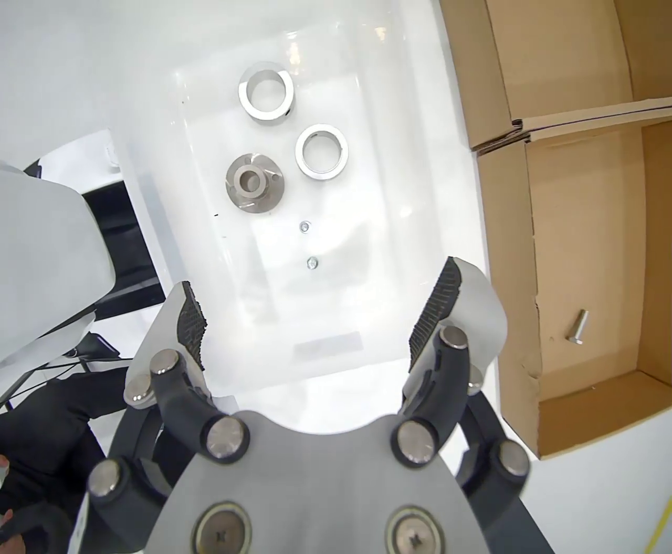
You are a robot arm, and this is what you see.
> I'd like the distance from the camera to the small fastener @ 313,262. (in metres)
0.266 metres.
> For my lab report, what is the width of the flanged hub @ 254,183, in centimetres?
5.5 centimetres.
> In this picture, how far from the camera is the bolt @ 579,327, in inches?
10.6 inches.
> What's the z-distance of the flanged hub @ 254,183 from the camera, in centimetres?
23.1 centimetres.
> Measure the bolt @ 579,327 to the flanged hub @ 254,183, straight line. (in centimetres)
39.3 centimetres.
